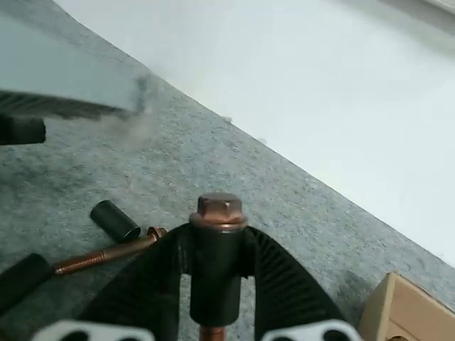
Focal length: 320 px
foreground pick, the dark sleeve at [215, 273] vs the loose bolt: the dark sleeve
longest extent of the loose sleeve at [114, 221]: 37 millimeters
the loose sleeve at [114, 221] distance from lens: 225 millimeters
